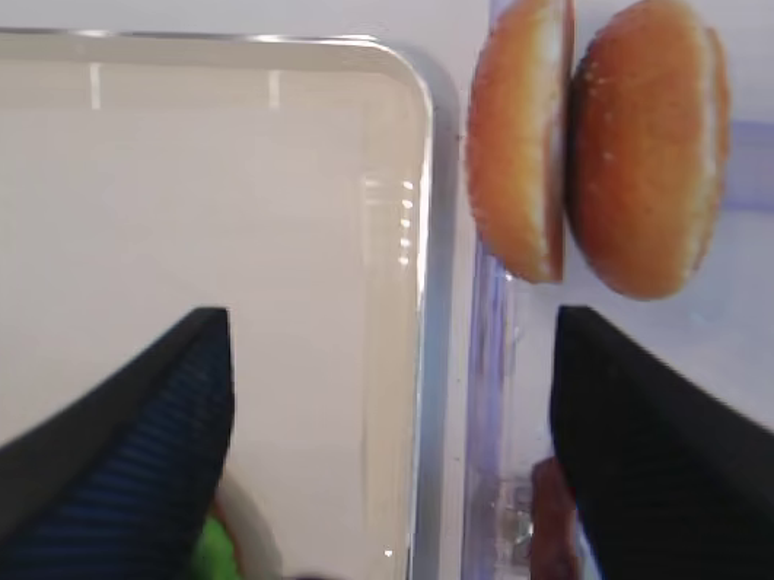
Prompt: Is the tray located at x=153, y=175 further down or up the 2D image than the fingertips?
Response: Up.

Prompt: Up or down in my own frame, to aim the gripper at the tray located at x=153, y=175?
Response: Down.

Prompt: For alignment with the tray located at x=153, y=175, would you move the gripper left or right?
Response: left

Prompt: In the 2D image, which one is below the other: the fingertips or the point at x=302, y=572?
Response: The point at x=302, y=572.

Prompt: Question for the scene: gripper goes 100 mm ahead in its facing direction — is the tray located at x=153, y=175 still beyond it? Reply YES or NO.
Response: YES.

